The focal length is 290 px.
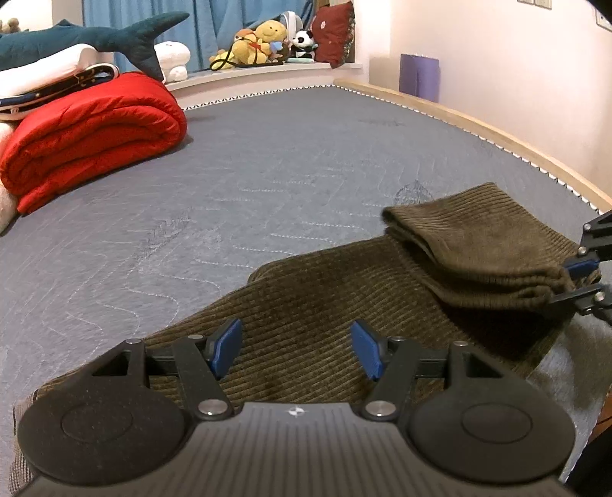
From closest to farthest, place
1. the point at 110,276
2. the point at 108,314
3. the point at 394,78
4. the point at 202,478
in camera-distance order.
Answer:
the point at 202,478
the point at 108,314
the point at 110,276
the point at 394,78

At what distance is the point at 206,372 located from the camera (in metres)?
0.074

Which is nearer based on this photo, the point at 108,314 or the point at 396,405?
the point at 396,405

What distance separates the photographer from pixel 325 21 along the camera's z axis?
107.6 centimetres

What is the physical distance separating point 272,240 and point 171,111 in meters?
0.519

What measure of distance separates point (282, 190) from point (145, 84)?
1.778 feet

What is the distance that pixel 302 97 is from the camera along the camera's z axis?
40.74 inches

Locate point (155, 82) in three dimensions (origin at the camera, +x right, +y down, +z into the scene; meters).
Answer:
(-0.418, -0.510, 0.640)

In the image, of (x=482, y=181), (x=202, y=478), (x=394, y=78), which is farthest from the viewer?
(x=394, y=78)

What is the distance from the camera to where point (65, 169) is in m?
0.531

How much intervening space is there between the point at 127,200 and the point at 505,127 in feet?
4.445

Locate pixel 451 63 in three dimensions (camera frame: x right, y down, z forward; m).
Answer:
(0.716, -0.905, 0.953)

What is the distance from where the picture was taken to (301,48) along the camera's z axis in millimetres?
1208

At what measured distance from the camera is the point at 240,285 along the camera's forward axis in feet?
1.025

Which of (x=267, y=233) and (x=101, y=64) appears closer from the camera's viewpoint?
(x=267, y=233)

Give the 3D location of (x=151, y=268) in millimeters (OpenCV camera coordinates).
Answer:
(-192, 16, 338)

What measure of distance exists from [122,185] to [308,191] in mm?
432

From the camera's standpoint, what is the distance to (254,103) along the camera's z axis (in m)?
1.007

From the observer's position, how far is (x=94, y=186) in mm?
565

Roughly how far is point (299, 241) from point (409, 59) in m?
1.189

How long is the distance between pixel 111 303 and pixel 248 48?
1.366 m

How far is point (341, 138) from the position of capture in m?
0.647

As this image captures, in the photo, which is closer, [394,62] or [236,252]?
[236,252]
